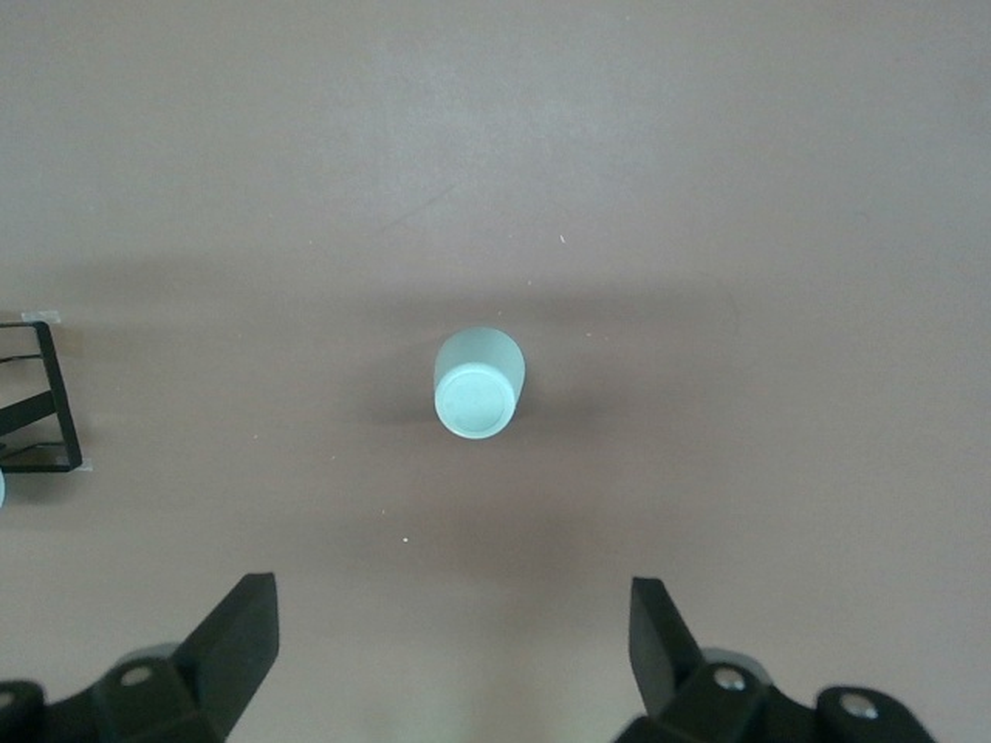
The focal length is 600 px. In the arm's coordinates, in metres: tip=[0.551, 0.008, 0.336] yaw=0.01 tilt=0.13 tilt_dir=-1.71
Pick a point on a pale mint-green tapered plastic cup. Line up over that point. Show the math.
Pale mint-green tapered plastic cup: pixel (480, 370)
Going straight down, the gripper lands at: (486, 370)
Error right in the picture: about -0.004 m
Error up in the picture: about 0.000 m
Picture right, in the arm's axes = (cos(yaw), sin(yaw)) = (cos(0.01), sin(0.01)) = (1.000, 0.010)
Picture up, in the arm's axes = (-sin(yaw), cos(yaw)) = (-0.010, 1.000)
Move = error right * picture right + error up * picture up = -0.004 * (1.000, 0.010) + 0.000 * (-0.010, 1.000) = (-0.004, 0.000) m
Target = tip + move = (0.551, 0.008) + (-0.004, 0.000) = (0.547, 0.008) m
Distance to move = sqrt((-0.004)^2 + 0.000^2) = 0.004 m
Lined up already (within 0.02 m)? 0.004 < 0.02, so yes
